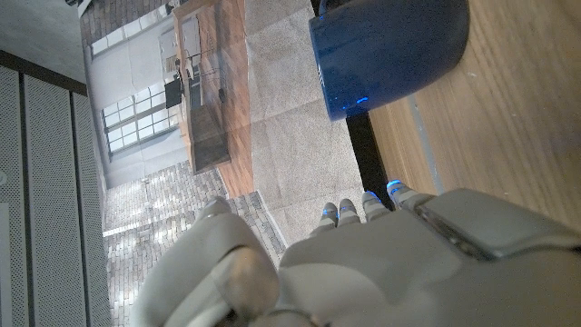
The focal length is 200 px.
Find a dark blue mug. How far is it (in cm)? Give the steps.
Position in the image: (390, 50)
Endpoints: (318, 67), (468, 29)
Size in the image = sqrt((468 - 318)^2 + (67 - 29)^2) = 155 px
Physical size: about 10.6 cm
Distance from the camera = focal length * physical size / size in the image = 200 * 10.6 / 155 = 13.7 cm
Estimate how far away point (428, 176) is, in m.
0.26
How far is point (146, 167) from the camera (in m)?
0.61
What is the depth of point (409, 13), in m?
0.14
